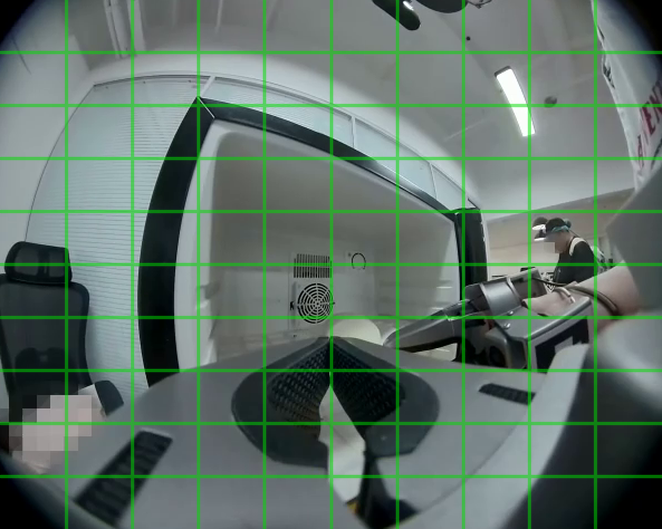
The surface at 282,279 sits 0.294 meters from the camera.
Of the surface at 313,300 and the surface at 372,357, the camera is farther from the surface at 313,300.
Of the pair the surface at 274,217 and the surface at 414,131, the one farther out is the surface at 414,131.
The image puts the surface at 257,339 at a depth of 0.257 meters.
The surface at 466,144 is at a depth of 1.780 meters.
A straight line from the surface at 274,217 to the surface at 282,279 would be 0.120 meters long.
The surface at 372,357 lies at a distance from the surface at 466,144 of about 3.213 meters.
